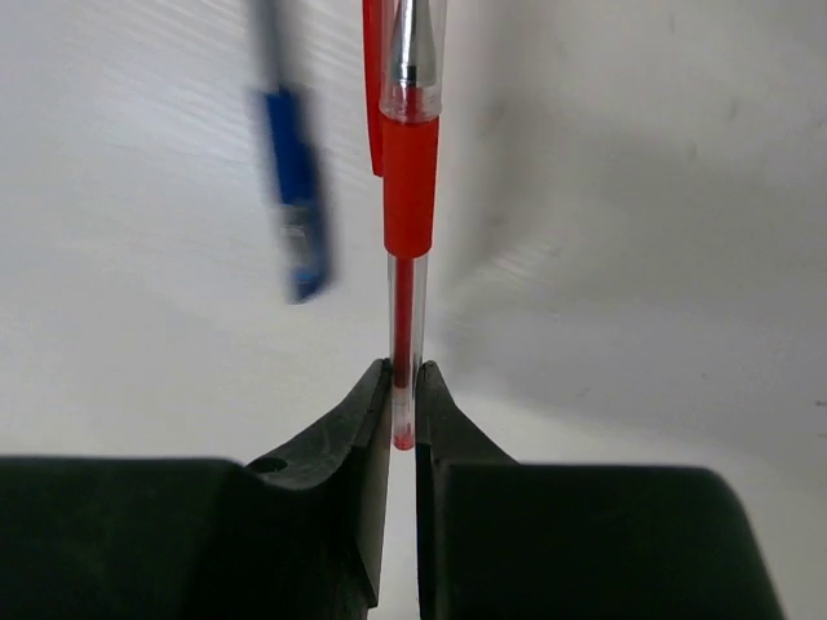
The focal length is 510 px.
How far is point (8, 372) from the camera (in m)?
0.236
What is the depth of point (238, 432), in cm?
23.4
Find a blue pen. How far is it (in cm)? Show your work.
Location: (303, 226)
Edges: (272, 151), (309, 145)
Apparent size = √((309 − 272)² + (151 − 145)²) = 37 px
Actual size ≈ 1.1 cm
Distance from the camera = focal length × actual size / apparent size = 510 × 1.1 / 37 = 15.2 cm
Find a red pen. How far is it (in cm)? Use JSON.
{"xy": [403, 29], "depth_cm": 8.0}
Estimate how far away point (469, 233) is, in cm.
15.3
